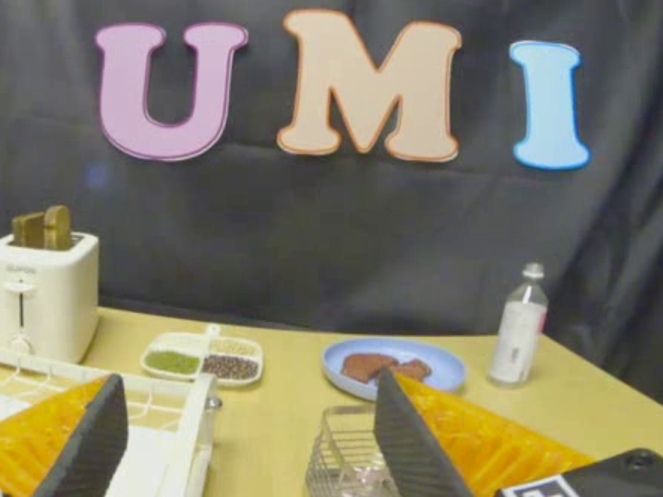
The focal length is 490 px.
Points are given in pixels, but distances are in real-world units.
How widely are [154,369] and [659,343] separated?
3.949 ft

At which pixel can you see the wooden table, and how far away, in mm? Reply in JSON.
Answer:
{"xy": [264, 454], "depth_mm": 441}

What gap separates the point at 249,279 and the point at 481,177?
1.773 ft

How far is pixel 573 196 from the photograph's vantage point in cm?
102.3

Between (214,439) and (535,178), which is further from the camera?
(535,178)

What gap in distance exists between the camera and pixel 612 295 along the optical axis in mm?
1063

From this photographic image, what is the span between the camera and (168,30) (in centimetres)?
83.5

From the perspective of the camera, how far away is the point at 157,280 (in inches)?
36.81

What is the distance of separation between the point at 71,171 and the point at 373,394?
2.345 ft

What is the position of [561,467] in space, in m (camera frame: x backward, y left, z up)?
(-0.089, -0.052, -0.056)

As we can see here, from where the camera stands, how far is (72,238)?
2.053 feet

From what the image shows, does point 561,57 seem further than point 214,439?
Yes

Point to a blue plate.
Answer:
(395, 366)

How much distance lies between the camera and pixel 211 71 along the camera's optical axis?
86.5 centimetres

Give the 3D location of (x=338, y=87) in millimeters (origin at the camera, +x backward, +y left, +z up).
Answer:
(-922, -21, 363)

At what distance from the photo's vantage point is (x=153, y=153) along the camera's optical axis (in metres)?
0.876

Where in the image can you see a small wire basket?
[350,476]

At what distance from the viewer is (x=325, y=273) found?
3.239ft

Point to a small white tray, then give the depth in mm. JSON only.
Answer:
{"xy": [204, 363], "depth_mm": 622}

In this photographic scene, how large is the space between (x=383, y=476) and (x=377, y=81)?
2.784 feet

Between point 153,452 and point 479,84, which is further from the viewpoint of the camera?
point 479,84

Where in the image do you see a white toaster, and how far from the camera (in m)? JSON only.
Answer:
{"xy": [39, 294], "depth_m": 0.469}

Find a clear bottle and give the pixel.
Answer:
(520, 327)
